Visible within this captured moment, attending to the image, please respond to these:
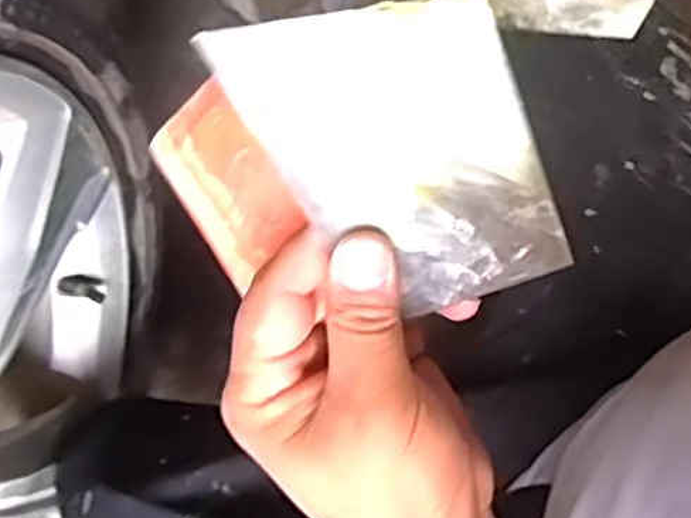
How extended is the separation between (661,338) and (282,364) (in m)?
0.275

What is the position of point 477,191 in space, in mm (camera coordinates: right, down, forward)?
(42, -21, 259)

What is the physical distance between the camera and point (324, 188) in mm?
256

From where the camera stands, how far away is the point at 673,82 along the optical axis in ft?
1.515

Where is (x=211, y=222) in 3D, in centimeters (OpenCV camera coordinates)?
(-5.0, -1.4, 31.2)

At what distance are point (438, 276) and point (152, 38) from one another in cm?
61.1

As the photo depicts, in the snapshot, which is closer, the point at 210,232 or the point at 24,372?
the point at 210,232

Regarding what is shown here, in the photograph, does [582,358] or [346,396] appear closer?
[346,396]

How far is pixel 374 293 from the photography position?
10.56 inches

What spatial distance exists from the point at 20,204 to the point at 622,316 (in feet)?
1.142

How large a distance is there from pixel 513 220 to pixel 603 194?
219 mm

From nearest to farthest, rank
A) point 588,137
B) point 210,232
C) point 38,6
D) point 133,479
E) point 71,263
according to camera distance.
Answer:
point 210,232
point 38,6
point 588,137
point 133,479
point 71,263

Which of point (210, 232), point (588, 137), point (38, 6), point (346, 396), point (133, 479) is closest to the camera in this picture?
point (346, 396)

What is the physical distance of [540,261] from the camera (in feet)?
0.925

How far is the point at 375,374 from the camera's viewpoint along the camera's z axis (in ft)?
0.856

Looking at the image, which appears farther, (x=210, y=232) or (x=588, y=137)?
(x=588, y=137)

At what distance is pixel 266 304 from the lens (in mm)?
273

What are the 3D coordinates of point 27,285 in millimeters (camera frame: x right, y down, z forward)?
(-183, 15, 480)

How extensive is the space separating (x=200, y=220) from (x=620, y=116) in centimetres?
26.4

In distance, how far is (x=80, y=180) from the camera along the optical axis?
515mm

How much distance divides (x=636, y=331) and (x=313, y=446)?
10.52 inches

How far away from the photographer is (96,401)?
2.045ft

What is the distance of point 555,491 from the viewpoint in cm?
38.2
